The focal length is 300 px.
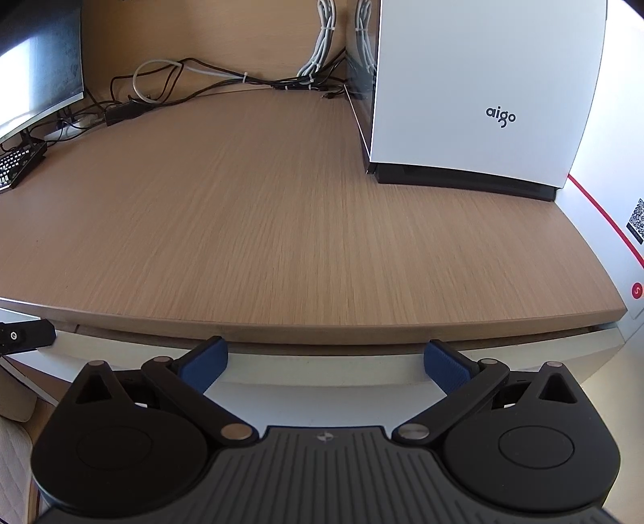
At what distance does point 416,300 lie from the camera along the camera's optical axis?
133 millimetres

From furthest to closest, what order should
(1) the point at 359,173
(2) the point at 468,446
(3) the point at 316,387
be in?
1. (1) the point at 359,173
2. (3) the point at 316,387
3. (2) the point at 468,446

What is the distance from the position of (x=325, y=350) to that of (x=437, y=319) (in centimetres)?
5.0

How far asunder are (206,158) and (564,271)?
10.88 inches

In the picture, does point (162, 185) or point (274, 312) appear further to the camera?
point (162, 185)

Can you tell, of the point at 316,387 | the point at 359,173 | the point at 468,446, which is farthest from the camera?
the point at 359,173

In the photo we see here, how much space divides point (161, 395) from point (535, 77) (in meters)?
0.263

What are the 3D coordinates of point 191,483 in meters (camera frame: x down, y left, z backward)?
(0.036, 0.024, -0.039)

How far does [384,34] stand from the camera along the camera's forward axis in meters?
0.138

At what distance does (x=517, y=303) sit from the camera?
12.6cm

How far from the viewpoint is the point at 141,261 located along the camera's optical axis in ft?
0.463

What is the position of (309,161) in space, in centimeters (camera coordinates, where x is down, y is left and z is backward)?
(-8.8, 1.4, -21.4)

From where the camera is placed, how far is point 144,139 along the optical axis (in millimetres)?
267

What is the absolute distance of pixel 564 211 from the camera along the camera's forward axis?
7.98 inches

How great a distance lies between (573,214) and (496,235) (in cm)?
11.0

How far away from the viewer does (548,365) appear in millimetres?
76

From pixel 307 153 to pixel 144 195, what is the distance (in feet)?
0.429

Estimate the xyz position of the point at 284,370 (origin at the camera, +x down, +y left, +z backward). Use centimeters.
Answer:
(3.7, 1.7, -11.4)

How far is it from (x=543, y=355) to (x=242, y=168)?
0.226 m

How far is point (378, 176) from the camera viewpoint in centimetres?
20.7

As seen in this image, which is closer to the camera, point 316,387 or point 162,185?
point 316,387

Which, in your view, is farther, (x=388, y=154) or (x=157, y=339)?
(x=388, y=154)

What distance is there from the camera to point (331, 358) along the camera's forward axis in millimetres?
118
